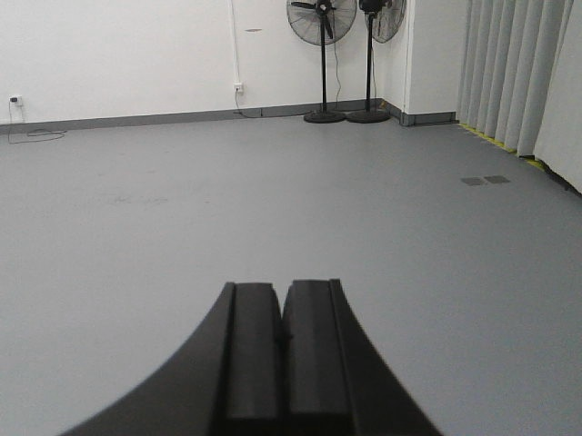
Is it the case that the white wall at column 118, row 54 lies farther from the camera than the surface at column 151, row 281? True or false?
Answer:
True
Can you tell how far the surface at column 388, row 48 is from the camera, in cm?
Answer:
381.1
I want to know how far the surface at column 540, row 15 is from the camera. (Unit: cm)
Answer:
243.8
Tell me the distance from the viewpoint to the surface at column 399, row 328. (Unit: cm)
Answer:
142.0
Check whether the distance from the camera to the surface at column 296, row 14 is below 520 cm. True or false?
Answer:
True
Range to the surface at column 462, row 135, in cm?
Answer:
324.0
